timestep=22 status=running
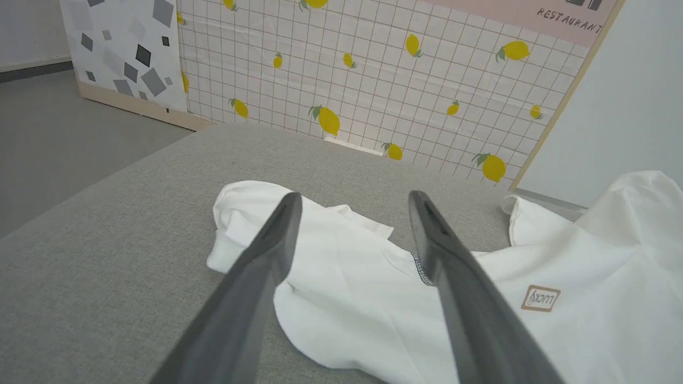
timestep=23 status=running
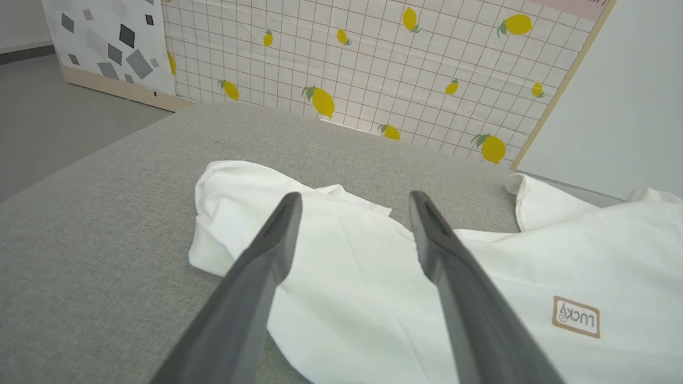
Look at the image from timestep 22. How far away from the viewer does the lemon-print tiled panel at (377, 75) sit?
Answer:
0.828 m.
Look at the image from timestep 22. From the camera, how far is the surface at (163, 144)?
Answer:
0.997 m.
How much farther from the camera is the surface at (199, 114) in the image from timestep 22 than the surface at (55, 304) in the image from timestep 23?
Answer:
0.891 m.
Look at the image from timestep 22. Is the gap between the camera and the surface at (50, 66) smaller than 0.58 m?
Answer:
No.
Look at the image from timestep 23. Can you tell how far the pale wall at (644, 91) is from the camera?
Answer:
0.792 m.
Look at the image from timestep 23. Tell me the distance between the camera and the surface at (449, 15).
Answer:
0.693 m.
